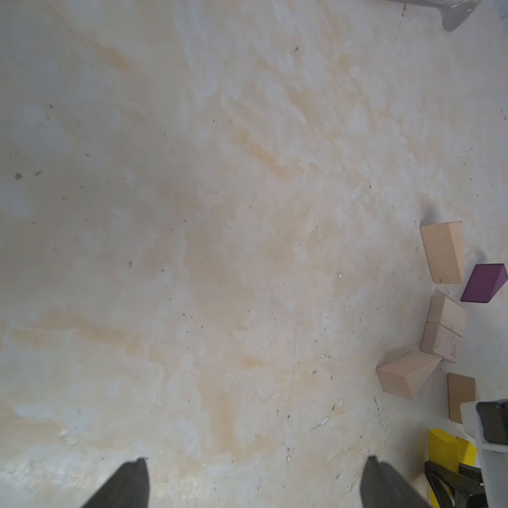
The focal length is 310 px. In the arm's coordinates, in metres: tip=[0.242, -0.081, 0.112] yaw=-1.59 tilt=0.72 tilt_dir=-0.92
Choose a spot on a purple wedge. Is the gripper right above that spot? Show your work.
Purple wedge: pixel (485, 283)
Going straight down, the gripper lands at: (144, 379)
Error right in the image ≈ 0.396 m
Error up in the image ≈ 0.046 m
Image right, in the arm's axes = (cos(yaw), sin(yaw)) = (cos(-1.59), sin(-1.59)) = (-0.019, -1.000)
Image up, in the arm's axes = (-sin(yaw), cos(yaw)) = (1.000, -0.019)
Move = error right * image right + error up * image up = 0.396 * (-0.019, -1.000) + 0.046 * (1.000, -0.019) = (0.038, -0.397) m
Target = tip + move = (0.242, -0.081) + (0.038, -0.397) = (0.280, -0.478) m
Distance to move = sqrt(0.038^2 + (-0.397)^2) = 0.399 m
Lined up (within 0.02 m)? 0.399 >= 0.02, so no
